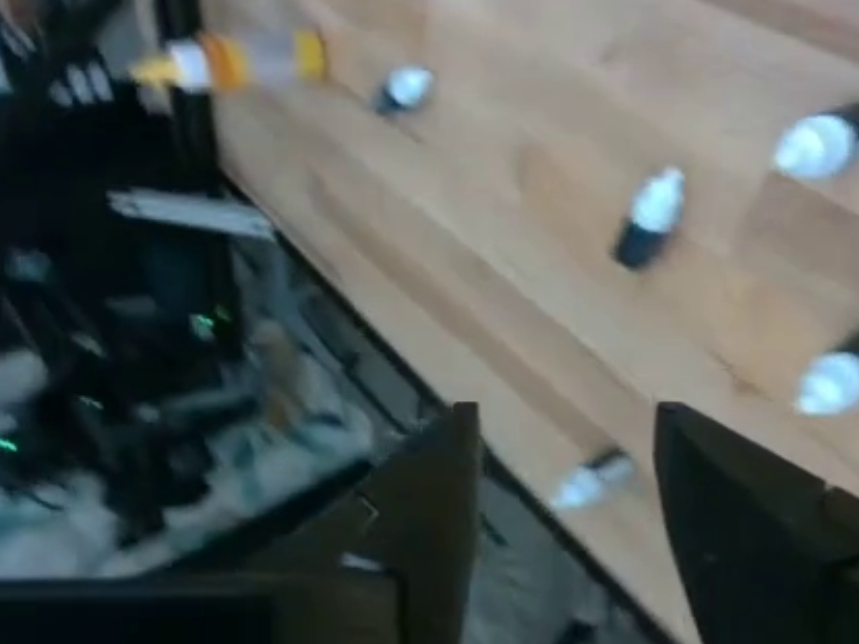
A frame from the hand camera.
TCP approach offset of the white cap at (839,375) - 10.6 centimeters
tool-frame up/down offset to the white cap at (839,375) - Down by 3.8 centimeters
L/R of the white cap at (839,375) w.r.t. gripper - Right
